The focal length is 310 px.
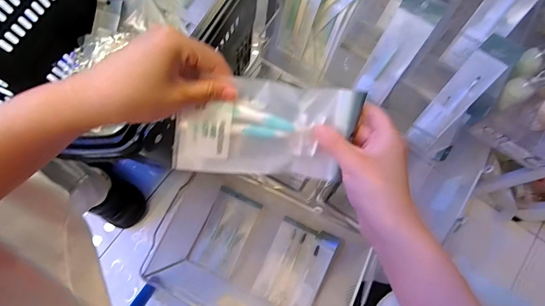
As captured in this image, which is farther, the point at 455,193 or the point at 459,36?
the point at 455,193

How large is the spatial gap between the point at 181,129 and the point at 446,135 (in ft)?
2.258

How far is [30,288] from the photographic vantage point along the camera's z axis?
294 millimetres

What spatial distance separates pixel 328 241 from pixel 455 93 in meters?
0.360

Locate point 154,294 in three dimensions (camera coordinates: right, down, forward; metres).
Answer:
(-0.250, 0.302, 0.656)

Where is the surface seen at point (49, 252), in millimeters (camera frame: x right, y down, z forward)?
(-239, 107, 330)

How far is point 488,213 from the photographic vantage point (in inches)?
27.26

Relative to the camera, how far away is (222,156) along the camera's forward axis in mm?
277

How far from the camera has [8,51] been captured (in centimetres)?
49.4

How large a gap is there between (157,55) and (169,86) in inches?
0.91

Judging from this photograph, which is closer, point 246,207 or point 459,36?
point 459,36

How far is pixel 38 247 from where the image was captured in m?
0.318

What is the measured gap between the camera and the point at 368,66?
1.651 feet

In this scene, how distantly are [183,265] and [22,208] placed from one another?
41.7cm

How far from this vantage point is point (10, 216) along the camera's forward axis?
0.941 ft

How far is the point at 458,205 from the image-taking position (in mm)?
594

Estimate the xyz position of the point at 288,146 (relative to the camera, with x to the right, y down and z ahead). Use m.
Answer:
(0.016, -0.006, 0.295)

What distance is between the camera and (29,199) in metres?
0.304

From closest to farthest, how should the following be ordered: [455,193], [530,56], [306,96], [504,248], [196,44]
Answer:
[196,44] < [306,96] < [530,56] < [455,193] < [504,248]

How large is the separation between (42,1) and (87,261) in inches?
16.87

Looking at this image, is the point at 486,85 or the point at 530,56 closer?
the point at 486,85

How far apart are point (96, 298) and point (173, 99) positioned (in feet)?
0.975

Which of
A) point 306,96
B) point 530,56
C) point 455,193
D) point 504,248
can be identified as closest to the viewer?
point 306,96
